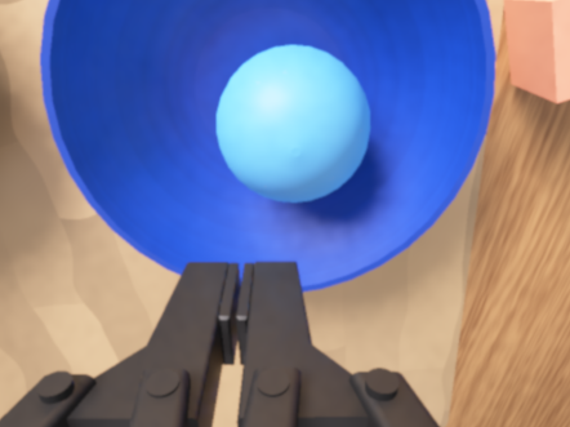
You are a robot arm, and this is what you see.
The distance from the bowl seen at column 174, row 66 to the surface at column 219, row 30 is 0.024 meters.
The z-distance from the camera to the cube seen at column 562, row 35 is 0.150 meters.
Measured from the camera, the bowl seen at column 174, row 66 is 0.182 meters away.
Relative to the camera, the ball seen at column 293, row 124 sits at a depth of 0.137 meters.
Comparing how far the surface at column 219, row 30 and the surface at column 484, row 190 are from the camera, the farther is the surface at column 484, row 190.
The Euclidean distance from the cube seen at column 562, row 35 to the ball seen at column 293, row 124 measures 0.098 meters.
